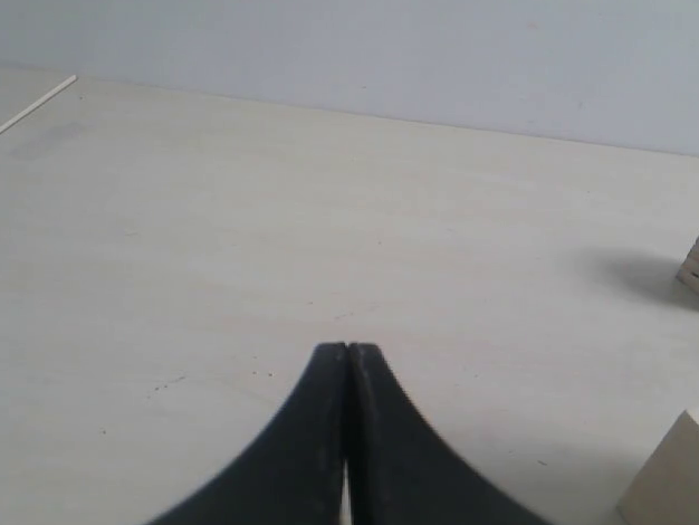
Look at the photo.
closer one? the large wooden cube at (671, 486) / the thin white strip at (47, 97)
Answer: the large wooden cube
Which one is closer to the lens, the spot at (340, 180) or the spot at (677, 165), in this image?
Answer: the spot at (340, 180)
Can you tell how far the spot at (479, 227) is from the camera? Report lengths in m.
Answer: about 0.483 metres
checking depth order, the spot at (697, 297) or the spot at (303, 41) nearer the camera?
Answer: the spot at (697, 297)
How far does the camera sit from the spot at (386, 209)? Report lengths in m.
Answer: about 0.490 metres
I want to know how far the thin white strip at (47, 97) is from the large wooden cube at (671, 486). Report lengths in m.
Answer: about 0.648 metres
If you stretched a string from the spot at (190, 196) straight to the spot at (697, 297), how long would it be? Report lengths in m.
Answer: about 0.421 metres
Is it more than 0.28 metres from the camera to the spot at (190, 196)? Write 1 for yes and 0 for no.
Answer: 1
